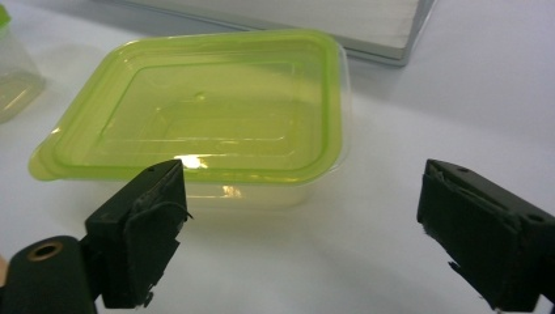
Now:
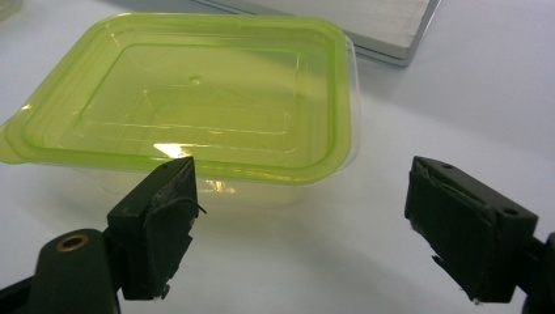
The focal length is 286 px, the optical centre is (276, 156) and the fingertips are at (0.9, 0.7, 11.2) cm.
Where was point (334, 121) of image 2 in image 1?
[325, 124]
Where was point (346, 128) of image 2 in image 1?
[336, 130]
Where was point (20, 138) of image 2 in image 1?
[51, 158]
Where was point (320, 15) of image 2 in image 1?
[317, 23]
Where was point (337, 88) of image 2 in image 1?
[329, 92]
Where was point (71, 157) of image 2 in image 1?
[94, 172]
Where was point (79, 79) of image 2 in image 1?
[99, 102]
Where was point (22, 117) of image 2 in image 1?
[53, 139]
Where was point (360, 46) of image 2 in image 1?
[358, 50]
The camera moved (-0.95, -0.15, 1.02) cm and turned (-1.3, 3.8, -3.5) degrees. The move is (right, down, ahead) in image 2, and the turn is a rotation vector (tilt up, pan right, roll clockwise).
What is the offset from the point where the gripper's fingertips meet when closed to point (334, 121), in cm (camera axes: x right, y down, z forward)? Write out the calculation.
Same point in image 1: (325, 124)
Lens distortion: small
Corrected for the turn = (325, 124) rotated by (1.3, -3.8, 3.5) degrees = (308, 120)
Disparity in x = 308 - 334 = -26 px
Pixels from centre = 308 - 276 = 32 px
Depth = (focal length × move right - pixels from centre × move ahead) / disparity = (286 × (-0.95) - 32 × 1.02) / (-26) = (-271.7 - 32.64) / (-26) = -304.34 / (-26) = 11.7 cm
Right of the camera = (x - centre x) × depth / focal length = (334 - 276) × 11.7 / 286 = 2.4 cm
Down from the camera = (y - centre y) × depth / focal length = (121 - 156) × 11.7 / 286 = -1.4 cm
From the fingertips = (right, down, depth) - fingertips = (2.4, -1.4, 11.7) - (0.9, 0.7, 11.2) = (1.5, -2.1, 0.5) cm
Between the fingers? no
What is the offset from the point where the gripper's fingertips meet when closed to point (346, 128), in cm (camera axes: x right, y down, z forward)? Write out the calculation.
Same point in image 1: (336, 130)
Lens distortion: small
Corrected for the turn = (336, 130) rotated by (1.3, -3.8, 3.5) degrees = (318, 127)
Disparity in x = 318 - 346 = -28 px
Pixels from centre = 318 - 276 = 42 px
Depth = (focal length × move right - pixels from centre × move ahead) / disparity = (286 × (-0.95) - 42 × 1.02) / (-28) = (-271.7 - 42.84) / (-28) = -314.54 / (-28) = 11.2 cm
Right of the camera = (x - centre x) × depth / focal length = (346 - 276) × 11.2 / 286 = 2.7 cm
Down from the camera = (y - centre y) × depth / focal length = (128 - 156) × 11.2 / 286 = -1.1 cm
From the fingertips = (right, down, depth) - fingertips = (2.7, -1.1, 11.2) - (0.9, 0.7, 11.2) = (1.8, -1.8, 0.0) cm
Between the fingers? maybe
